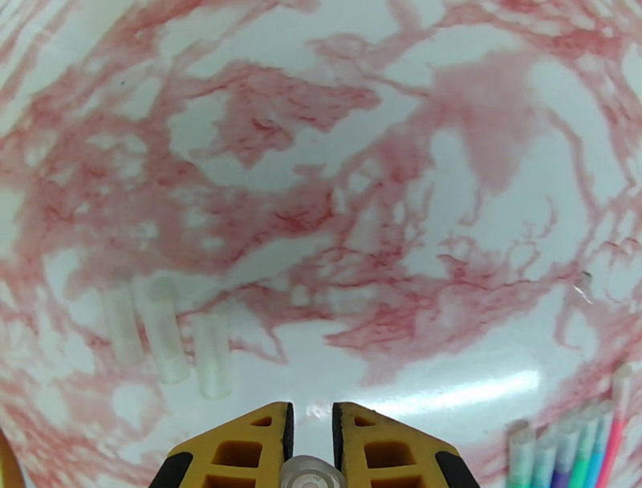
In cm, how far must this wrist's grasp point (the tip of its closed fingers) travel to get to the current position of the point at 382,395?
5.6

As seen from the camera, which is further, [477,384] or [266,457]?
[477,384]

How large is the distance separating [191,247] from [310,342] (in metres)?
0.063

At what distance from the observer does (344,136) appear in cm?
12.6

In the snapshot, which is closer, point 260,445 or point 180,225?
point 260,445

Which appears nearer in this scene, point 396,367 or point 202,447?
point 202,447

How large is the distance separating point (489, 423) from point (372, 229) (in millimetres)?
114

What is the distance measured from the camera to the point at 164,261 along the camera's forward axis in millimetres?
139

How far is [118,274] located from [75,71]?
0.121m

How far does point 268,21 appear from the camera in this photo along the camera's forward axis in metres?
0.123

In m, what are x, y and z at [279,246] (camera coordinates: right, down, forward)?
(-0.013, -0.001, 0.133)

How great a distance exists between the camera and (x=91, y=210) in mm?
140

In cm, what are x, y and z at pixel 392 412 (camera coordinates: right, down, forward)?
(3.5, 7.3, 13.7)

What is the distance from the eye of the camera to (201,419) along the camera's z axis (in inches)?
5.77

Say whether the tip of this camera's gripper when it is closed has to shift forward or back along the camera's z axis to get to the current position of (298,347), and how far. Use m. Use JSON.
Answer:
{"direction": "forward", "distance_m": 0.047}

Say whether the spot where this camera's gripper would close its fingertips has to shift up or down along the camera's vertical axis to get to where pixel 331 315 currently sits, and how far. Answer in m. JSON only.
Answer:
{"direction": "up", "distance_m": 0.022}

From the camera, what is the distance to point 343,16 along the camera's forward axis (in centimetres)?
12.0

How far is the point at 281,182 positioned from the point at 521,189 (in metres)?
0.100

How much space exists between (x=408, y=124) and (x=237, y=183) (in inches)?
2.81

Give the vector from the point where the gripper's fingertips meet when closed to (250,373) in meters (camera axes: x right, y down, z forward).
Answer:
(-0.030, 0.006, 0.051)

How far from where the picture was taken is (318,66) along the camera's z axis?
12.4cm

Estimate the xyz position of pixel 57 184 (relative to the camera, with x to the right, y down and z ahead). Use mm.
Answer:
(-140, -35, 141)

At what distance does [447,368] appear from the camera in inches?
5.23

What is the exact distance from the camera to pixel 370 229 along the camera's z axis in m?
0.130

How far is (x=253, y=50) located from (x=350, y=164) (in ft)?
0.215
